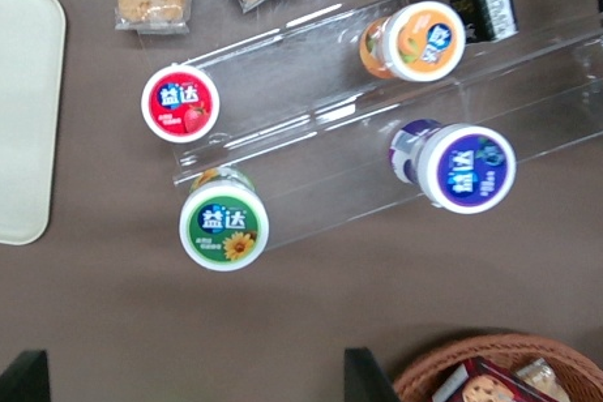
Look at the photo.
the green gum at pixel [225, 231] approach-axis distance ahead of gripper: 0.15 metres
